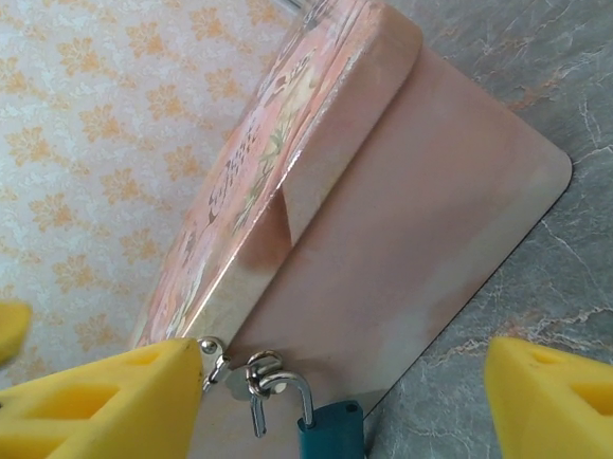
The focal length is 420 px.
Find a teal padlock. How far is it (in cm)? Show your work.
Location: (334, 437)
Edges: (299, 429), (362, 429)
Size in the image = 362 - 299 = 63 px
Real size ≈ 2.4 cm
Depth = focal length · real size / size in the image = 420 · 2.4 / 63 = 16.0 cm
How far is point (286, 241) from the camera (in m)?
0.122
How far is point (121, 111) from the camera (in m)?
0.608
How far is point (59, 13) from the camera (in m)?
0.570
